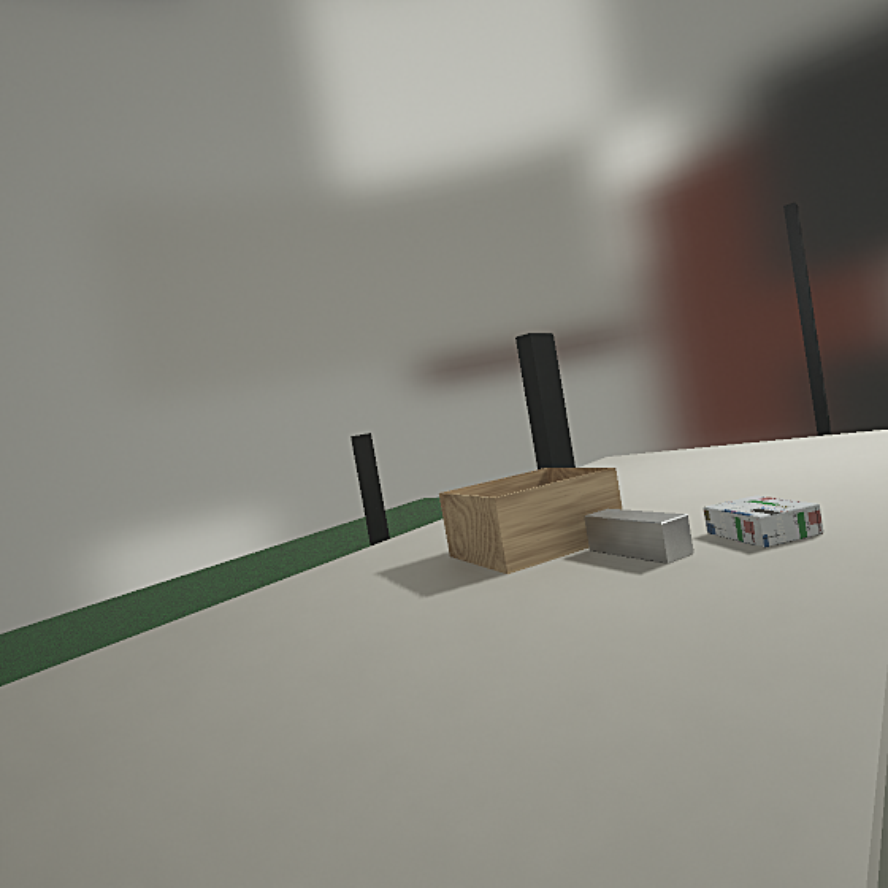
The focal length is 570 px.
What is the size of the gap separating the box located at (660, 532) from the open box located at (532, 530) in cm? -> Around 0.8 centimetres.
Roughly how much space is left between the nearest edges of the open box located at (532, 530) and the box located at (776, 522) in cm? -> Around 7.2 centimetres.
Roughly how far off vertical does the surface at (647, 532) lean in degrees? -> Around 0 deg.
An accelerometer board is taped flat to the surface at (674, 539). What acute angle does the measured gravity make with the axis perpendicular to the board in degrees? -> Around 90 deg.
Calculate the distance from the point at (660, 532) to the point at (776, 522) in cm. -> Around 9.0 centimetres.
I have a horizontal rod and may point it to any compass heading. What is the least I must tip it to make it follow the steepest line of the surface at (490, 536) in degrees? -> Around 90 deg.
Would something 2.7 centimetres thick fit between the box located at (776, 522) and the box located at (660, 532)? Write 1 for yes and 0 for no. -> 1
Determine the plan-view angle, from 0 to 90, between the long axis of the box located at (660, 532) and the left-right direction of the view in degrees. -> Around 61 deg.
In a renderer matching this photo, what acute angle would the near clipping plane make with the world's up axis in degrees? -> Around 2 deg.
